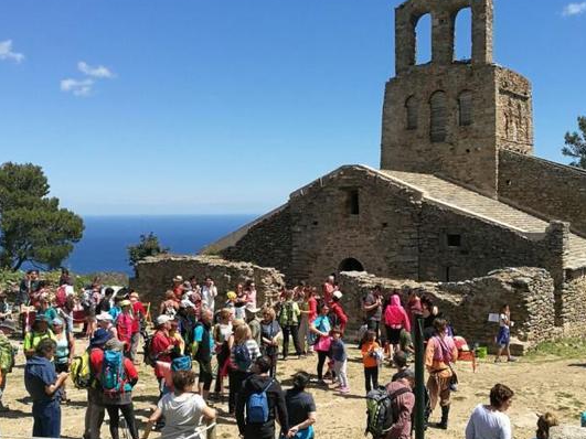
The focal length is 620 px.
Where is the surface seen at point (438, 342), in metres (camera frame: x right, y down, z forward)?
(2.22, 1.88, 9.45)

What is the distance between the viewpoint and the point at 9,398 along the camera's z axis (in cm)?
1110

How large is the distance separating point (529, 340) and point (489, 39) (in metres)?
13.7

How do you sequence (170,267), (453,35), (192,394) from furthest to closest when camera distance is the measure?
1. (453,35)
2. (170,267)
3. (192,394)

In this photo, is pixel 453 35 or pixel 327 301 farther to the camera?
pixel 453 35

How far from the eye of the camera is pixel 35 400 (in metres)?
7.55

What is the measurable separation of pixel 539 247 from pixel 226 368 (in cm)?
1067

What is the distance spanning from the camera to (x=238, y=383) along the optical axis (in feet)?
30.7

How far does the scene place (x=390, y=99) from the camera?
26842 millimetres

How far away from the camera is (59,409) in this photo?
779 cm

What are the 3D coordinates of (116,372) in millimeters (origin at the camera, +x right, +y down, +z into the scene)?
(-2295, 1991, 8162)

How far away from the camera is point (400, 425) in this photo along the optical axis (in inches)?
260

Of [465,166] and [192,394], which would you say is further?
[465,166]

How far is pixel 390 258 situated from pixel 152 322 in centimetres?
772

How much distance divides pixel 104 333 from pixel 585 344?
13.9 metres

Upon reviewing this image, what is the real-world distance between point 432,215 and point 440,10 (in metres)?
10.7

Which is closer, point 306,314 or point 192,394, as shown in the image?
point 192,394

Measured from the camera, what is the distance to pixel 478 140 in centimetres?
2495

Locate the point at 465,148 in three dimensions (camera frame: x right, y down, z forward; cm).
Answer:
(701, -289, 2522)

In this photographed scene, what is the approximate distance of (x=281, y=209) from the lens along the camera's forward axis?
2239cm

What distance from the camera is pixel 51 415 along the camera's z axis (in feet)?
25.0

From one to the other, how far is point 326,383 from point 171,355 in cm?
408

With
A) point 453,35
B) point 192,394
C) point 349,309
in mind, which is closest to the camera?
point 192,394
